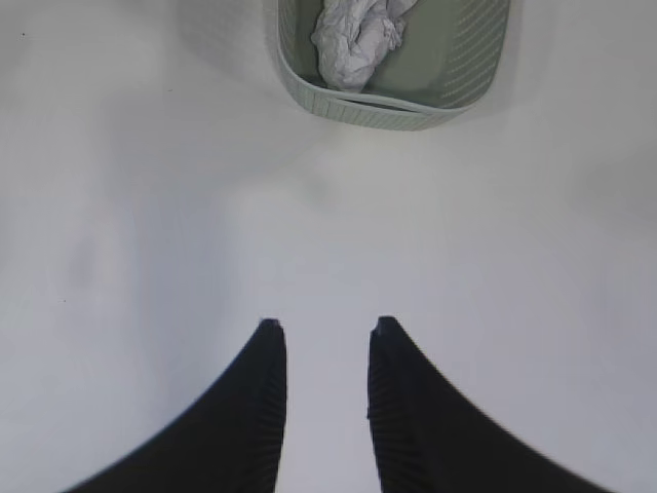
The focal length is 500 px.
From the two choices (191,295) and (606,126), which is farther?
(606,126)

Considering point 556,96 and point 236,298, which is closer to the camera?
point 236,298

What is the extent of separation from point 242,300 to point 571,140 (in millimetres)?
307

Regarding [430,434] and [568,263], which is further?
[568,263]

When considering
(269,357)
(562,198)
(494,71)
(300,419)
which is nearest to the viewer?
(269,357)

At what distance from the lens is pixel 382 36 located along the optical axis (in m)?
0.392

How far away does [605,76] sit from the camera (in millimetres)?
443

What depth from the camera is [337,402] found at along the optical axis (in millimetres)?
392

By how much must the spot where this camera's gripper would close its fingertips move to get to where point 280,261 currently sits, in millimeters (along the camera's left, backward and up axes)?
(39, -278, -1)

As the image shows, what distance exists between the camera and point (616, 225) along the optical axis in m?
0.431

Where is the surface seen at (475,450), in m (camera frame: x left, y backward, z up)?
(-0.019, -0.067, -0.030)

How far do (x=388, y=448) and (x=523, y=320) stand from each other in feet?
1.155

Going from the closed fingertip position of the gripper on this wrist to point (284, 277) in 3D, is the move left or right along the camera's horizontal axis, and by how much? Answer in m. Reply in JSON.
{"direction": "left", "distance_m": 0.035}

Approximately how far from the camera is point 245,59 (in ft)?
1.351

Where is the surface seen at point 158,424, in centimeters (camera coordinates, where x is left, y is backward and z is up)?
(12.8, -37.8, -14.7)

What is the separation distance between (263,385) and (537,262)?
382 mm

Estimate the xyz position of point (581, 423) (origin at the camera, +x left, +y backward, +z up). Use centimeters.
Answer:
(-20.3, -41.1, -15.9)

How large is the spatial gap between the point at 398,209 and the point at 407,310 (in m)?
0.083

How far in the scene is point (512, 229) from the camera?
42.1 centimetres

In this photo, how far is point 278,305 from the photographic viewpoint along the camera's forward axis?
1.296ft

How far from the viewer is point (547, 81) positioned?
1.434ft

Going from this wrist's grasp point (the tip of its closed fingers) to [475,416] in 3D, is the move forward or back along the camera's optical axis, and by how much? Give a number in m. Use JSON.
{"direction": "back", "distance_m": 0.044}

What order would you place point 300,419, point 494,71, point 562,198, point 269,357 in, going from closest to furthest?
point 269,357
point 494,71
point 300,419
point 562,198

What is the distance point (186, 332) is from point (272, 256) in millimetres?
87

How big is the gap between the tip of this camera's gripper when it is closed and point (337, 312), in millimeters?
281

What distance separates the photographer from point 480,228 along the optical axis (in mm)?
418

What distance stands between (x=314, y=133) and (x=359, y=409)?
22.2 cm
